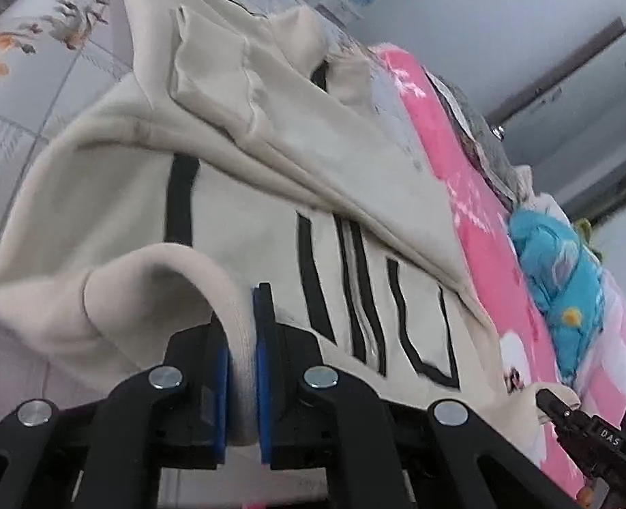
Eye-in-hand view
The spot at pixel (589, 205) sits 366 cm from the camera.
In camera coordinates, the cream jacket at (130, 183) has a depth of 19 cm.
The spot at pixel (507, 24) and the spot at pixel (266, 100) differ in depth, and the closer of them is the spot at pixel (266, 100).
